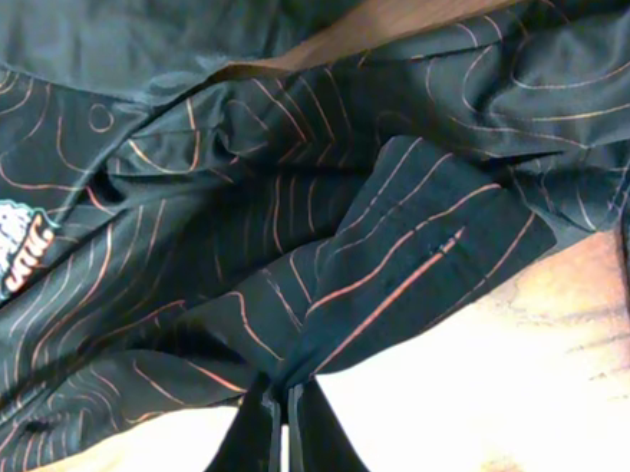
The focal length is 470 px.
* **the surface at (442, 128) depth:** 9 in
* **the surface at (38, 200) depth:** 10 in
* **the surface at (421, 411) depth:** 11 in
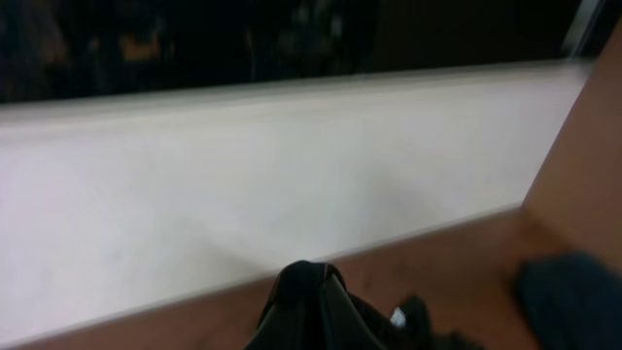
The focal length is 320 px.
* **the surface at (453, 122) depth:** 24 in
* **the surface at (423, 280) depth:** 26 in
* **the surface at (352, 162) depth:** 23 in
